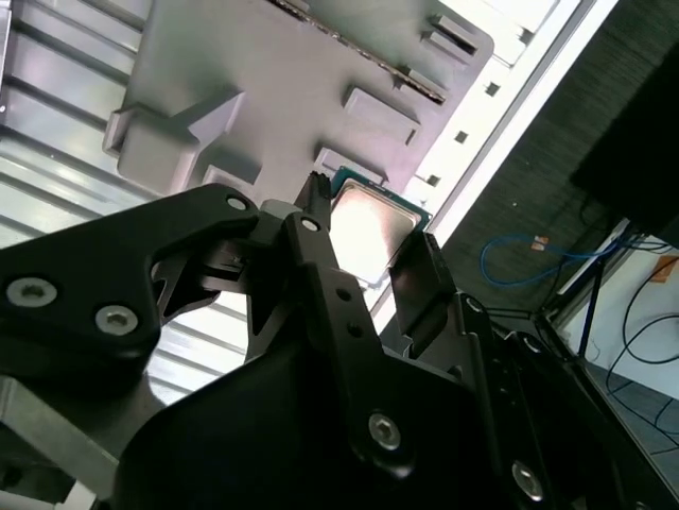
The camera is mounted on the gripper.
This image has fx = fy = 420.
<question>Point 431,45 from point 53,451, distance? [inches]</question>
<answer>12.0</answer>
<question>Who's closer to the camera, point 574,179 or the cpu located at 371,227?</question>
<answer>cpu located at 371,227</answer>
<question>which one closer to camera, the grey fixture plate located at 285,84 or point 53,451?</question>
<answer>point 53,451</answer>
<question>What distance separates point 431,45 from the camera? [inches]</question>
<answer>11.3</answer>
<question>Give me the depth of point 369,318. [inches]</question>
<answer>3.4</answer>
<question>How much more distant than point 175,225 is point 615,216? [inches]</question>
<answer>46.0</answer>
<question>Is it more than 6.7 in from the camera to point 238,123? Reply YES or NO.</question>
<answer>YES</answer>
